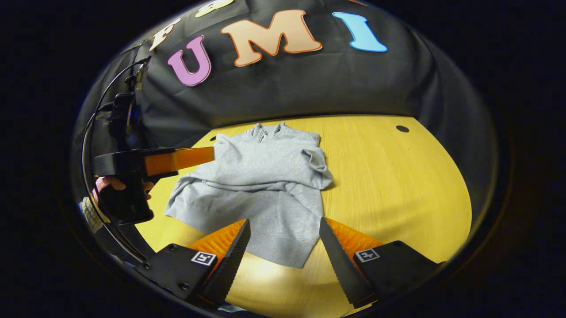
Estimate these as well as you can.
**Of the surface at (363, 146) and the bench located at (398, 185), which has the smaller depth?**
bench located at (398, 185)

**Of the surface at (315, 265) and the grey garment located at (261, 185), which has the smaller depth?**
surface at (315, 265)

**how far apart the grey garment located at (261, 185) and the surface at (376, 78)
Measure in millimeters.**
623

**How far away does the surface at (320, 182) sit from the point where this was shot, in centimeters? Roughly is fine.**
28

